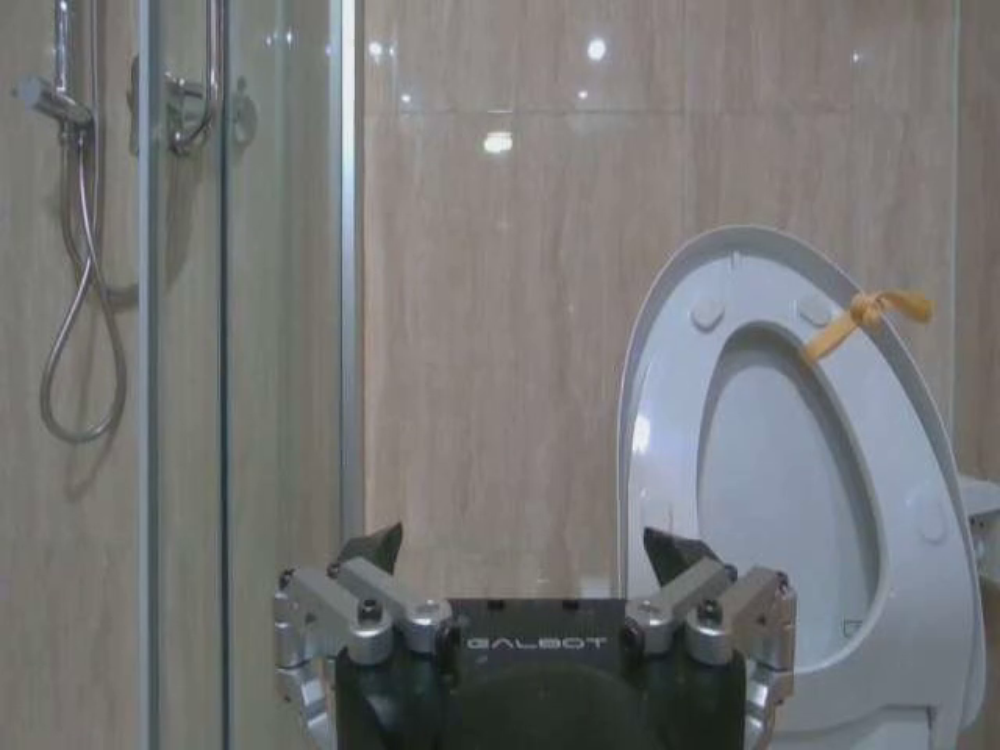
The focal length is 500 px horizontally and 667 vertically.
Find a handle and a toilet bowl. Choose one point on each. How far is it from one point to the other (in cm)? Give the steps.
Handle: pixel (185, 141), depth: about 49.2 cm
Toilet bowl: pixel (807, 469), depth: about 62.5 cm
Offset across the image: about 74.1 cm
Depth offset = 62.5 - 49.2 = 13.3 cm
Distance = sqrt(offset across the image^2 + depth offset^2) = sqrt(74.1^2 + 13.3^2) = 75.3 cm
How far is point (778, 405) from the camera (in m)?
0.641
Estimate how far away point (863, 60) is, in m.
0.897
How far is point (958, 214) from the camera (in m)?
0.867
